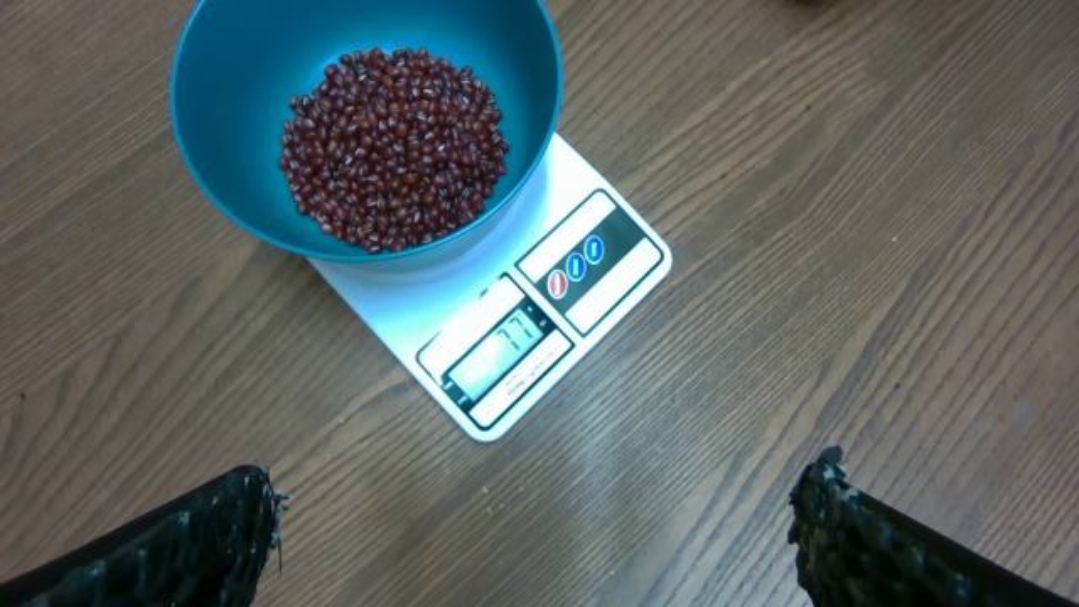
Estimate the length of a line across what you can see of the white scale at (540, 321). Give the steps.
Physical span ≈ 15.2 cm
Edges: (397, 356), (596, 172)
Apparent span = √((596 − 397)² + (356 − 172)²) = 271 px
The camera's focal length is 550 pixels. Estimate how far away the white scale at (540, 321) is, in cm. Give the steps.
Distance = focal length × physical span ÷ apparent span = 550 × 15.2 ÷ 271 = 30.8 cm
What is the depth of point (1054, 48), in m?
0.37
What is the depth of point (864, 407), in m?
0.31
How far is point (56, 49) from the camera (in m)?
0.35
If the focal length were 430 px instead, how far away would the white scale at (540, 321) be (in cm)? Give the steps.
Distance = focal length × physical span ÷ apparent span = 430 × 15.2 ÷ 271 = 24.1 cm
